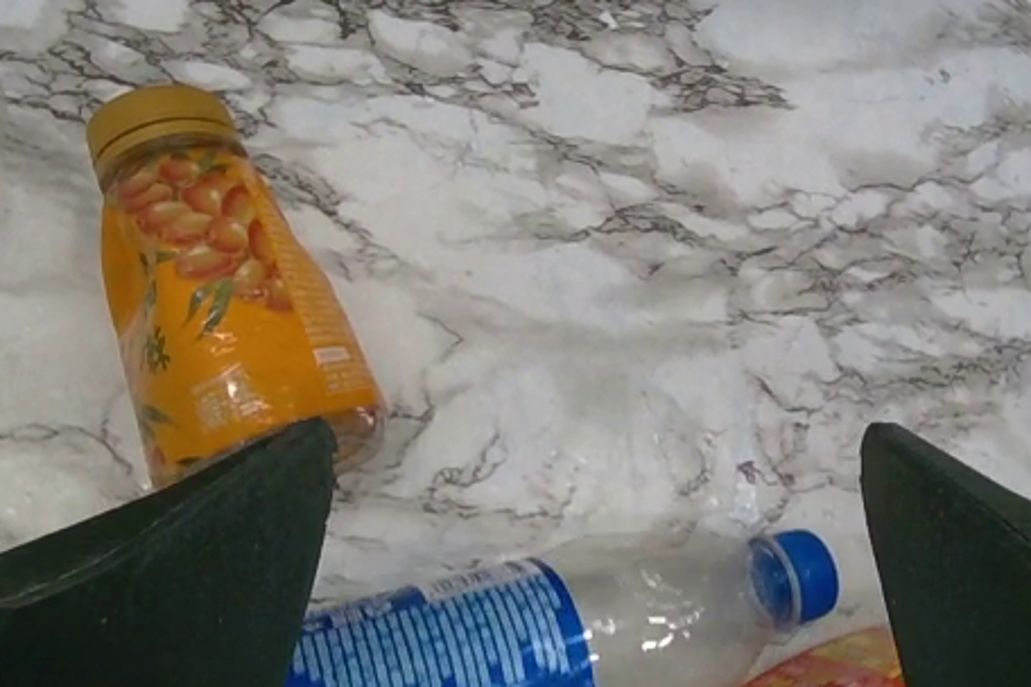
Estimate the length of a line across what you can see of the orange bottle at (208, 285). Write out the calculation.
Physical size ≈ 5.4 cm
Endpoints: (109, 310), (311, 260)
Size in pixels = √((311 − 109)² + (310 − 260)²) = 208 px
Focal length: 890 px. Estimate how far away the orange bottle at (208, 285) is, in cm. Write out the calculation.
Depth = focal length × physical size ÷ size in pixels = 890 × 5.4 ÷ 208 = 23.1 cm
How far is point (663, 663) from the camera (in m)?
0.300
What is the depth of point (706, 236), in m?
0.361
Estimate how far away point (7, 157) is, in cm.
26.7
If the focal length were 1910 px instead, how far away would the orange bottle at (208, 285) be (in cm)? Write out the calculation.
Depth = focal length × physical size ÷ size in pixels = 1910 × 5.4 ÷ 208 = 49.6 cm
